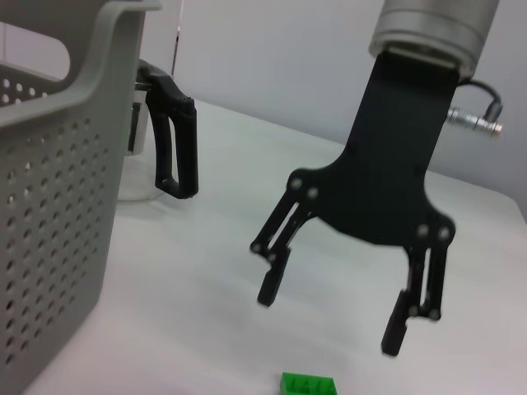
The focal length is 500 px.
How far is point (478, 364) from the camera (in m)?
0.374
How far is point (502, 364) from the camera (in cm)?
38.2
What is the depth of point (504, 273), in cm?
52.7
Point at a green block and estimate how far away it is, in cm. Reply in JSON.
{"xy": [314, 382], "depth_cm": 30.0}
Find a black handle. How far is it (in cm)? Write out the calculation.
Position in the image: (167, 102)
Edge pixels: (165, 73), (182, 198)
Size in pixels = √((182 − 165)² + (198 − 73)²) = 126 px
True size ≈ 11.1 cm
Distance from the camera = focal length × true size / size in pixels = 500 × 11.1 / 126 = 44.0 cm
